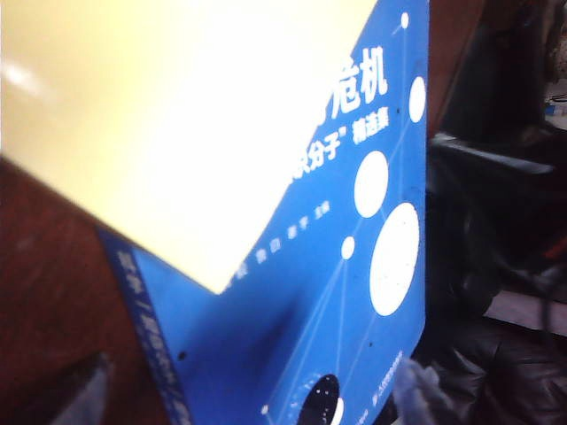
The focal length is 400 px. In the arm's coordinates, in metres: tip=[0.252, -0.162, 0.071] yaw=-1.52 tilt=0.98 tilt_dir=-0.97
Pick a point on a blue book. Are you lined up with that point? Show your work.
Blue book: pixel (354, 293)
Spot straight below the gripper: (202, 353)
Offset right in the picture ≈ 0.081 m
Offset up in the picture ≈ 0.002 m
Picture right, in the arm's axes = (cos(yaw), sin(yaw)) = (cos(-1.52), sin(-1.52)) = (0.051, -0.999)
Picture up, in the arm's axes = (-sin(yaw), cos(yaw)) = (0.999, 0.051)
Move = offset right · picture right + offset up · picture up = 0.081 · (0.051, -0.999) + 0.002 · (0.999, 0.051) = (0.006, -0.081) m
Goal = tip + move = (0.252, -0.162) + (0.006, -0.081) = (0.258, -0.243) m
Length of the move = √(0.006² + (-0.081)²) = 0.081 m
Lined up (within 0.02 m)? 0.081 ≥ 0.02, so no
